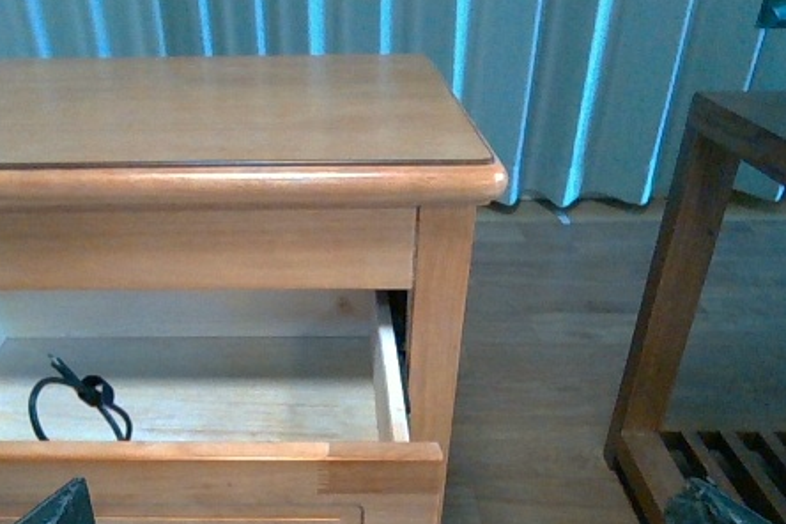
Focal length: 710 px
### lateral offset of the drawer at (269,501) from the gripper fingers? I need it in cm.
3.1 centimetres to the left.

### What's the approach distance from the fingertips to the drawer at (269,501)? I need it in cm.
19.2 centimetres.

